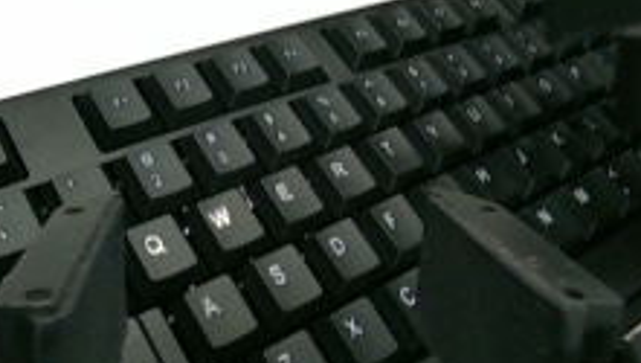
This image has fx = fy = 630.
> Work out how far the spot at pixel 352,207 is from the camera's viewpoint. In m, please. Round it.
0.17 metres.
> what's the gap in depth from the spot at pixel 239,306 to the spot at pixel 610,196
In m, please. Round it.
Just about 0.07 metres.
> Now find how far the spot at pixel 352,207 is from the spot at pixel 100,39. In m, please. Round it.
~0.10 metres
